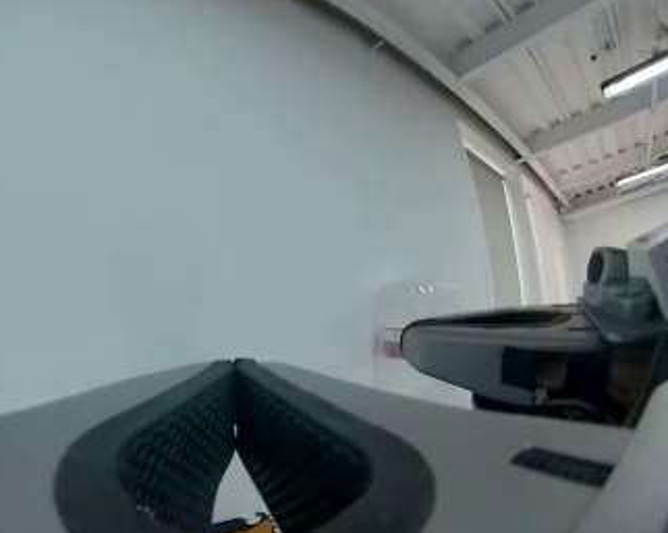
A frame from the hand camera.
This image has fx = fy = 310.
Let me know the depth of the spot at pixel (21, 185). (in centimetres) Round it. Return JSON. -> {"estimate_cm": 42}
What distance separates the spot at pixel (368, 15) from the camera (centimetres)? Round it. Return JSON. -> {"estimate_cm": 132}
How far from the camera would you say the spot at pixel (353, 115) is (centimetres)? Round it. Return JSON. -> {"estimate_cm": 129}
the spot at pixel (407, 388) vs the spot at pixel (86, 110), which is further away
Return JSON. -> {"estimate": "spot at pixel (407, 388)"}
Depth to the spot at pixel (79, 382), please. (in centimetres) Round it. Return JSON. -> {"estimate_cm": 50}
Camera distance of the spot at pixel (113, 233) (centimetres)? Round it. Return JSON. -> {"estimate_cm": 57}
